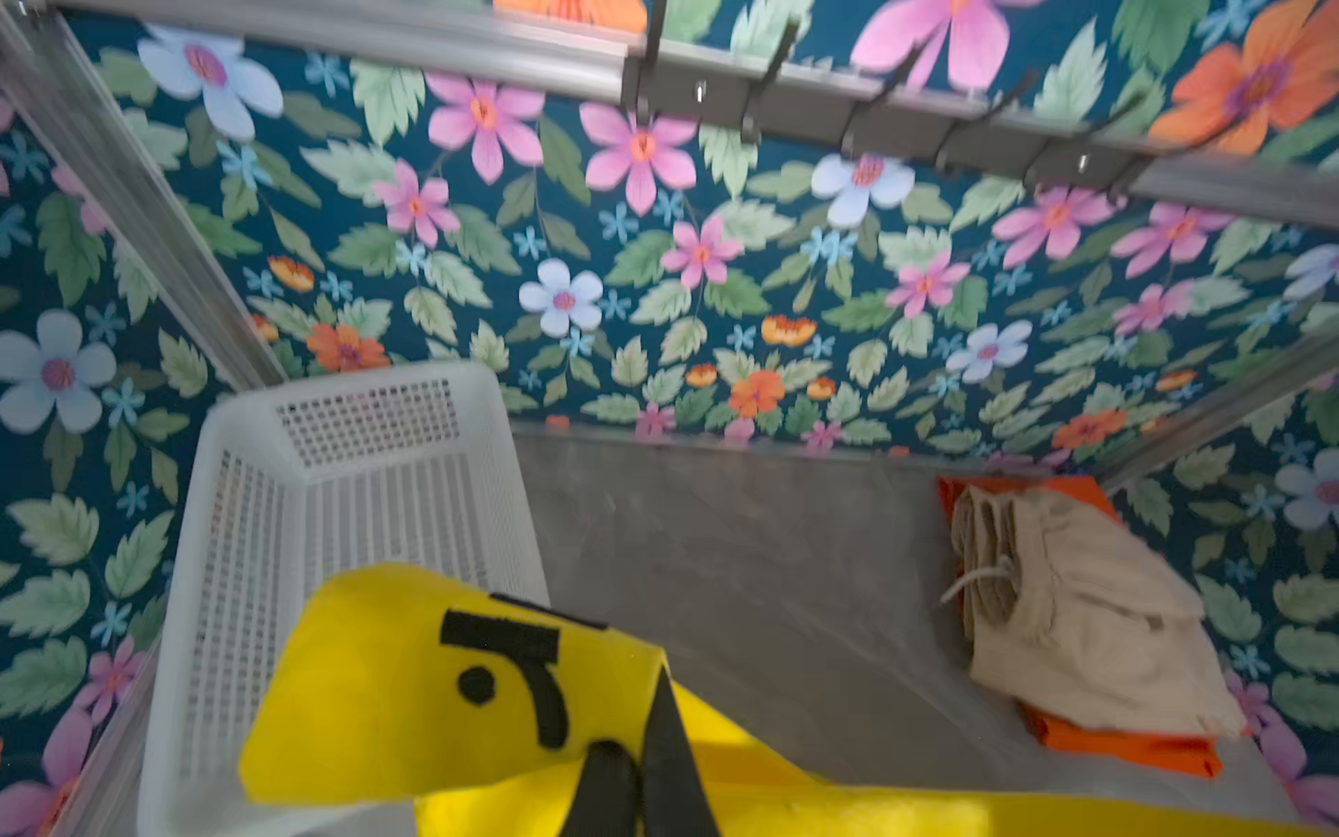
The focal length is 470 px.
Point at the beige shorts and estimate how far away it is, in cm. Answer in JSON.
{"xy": [1086, 616], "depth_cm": 48.1}
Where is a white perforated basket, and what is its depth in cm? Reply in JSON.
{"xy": [239, 579], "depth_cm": 40.4}
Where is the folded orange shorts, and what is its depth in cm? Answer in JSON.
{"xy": [1130, 750], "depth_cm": 48.1}
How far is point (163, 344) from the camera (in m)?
0.45
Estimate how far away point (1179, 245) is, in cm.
45.0
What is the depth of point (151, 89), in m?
0.34
